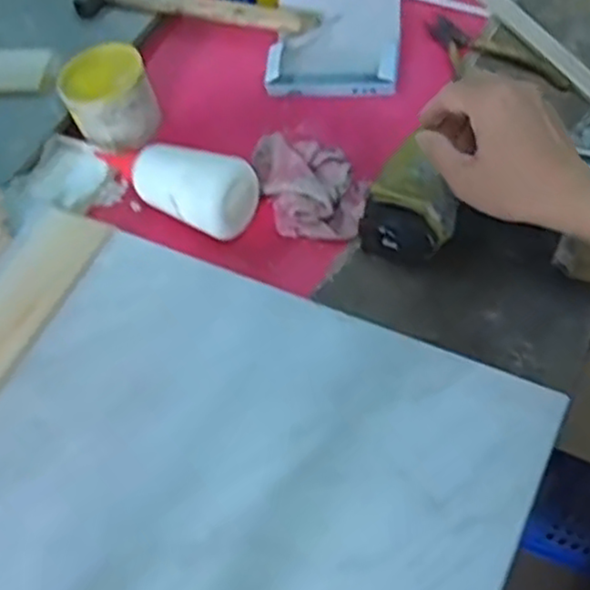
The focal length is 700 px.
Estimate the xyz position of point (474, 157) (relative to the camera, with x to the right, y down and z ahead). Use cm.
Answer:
(11.6, -8.8, 45.0)

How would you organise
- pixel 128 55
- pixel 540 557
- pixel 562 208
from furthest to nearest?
pixel 540 557 → pixel 128 55 → pixel 562 208

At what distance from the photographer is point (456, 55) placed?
0.69m

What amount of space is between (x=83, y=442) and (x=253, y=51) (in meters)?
0.43

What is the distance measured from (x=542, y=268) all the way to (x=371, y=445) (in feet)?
0.65

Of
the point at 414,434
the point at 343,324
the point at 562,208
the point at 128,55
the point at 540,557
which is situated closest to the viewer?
the point at 562,208

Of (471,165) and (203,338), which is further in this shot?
(203,338)

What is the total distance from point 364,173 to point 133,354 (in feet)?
0.84

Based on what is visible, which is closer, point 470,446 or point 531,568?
point 470,446

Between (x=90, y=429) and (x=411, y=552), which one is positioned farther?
(x=90, y=429)

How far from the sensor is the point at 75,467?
0.49 meters

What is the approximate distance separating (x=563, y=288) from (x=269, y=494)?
269 mm

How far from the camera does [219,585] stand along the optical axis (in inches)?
16.83

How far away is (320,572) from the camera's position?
0.42 m

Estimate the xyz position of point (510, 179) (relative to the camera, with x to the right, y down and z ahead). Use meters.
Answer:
(0.137, -0.073, 0.439)

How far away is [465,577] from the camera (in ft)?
1.34

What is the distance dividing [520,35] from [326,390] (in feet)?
1.42

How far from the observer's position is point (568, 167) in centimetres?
42.3

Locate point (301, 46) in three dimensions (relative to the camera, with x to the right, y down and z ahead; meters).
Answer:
(0.009, -0.242, 0.720)

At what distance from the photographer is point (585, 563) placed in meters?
0.95

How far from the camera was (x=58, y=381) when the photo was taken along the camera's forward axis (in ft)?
1.73

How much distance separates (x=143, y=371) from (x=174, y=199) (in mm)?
148

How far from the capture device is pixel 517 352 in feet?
1.66
